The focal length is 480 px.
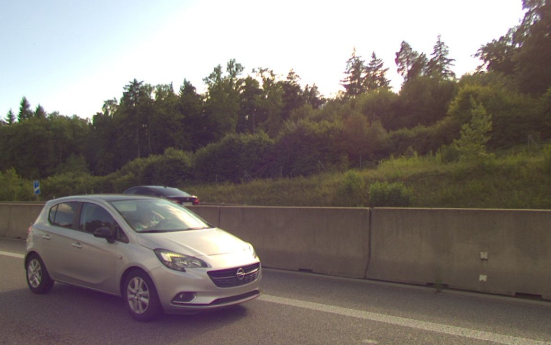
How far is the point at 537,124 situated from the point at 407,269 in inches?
1309

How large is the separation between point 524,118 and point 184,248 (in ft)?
116

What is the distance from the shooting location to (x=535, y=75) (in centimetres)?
6267

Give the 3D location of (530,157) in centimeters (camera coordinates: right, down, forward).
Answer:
(1536, -82, 3054)

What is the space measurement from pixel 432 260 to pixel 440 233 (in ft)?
1.37

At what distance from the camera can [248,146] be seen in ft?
153

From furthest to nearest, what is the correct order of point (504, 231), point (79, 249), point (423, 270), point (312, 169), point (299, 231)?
point (312, 169) → point (299, 231) → point (423, 270) → point (504, 231) → point (79, 249)

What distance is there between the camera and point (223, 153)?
160ft

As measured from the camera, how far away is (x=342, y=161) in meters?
42.8

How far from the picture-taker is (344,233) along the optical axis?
8469 mm

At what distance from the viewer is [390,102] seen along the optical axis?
6088 centimetres

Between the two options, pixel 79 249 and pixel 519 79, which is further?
pixel 519 79

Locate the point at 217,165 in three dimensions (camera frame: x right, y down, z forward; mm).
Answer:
(-6050, -760, 48904)

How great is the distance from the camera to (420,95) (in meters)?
62.5

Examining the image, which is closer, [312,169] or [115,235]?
[115,235]

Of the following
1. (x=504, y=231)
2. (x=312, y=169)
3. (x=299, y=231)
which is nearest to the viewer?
(x=504, y=231)

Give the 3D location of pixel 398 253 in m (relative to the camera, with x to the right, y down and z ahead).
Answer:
(1.96, 1.28, 7.89)

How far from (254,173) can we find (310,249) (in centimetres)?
3837

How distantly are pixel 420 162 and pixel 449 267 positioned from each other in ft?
93.5

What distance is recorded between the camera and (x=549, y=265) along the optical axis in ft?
21.9

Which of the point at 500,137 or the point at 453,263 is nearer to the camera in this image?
the point at 453,263

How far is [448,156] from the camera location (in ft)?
117

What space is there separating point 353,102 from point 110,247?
6980cm
